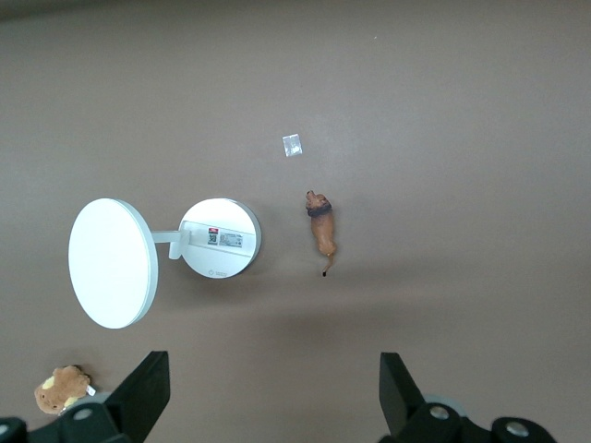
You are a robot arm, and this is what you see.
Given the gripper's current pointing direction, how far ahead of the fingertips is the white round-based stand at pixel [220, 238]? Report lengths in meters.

0.367 m

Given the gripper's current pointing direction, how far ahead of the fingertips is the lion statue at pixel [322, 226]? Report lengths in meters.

0.323 m

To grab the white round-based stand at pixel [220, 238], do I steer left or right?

left

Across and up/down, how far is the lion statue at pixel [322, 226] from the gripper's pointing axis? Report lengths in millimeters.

42 mm to the right, 33 mm up

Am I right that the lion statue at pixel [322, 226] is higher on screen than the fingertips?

yes

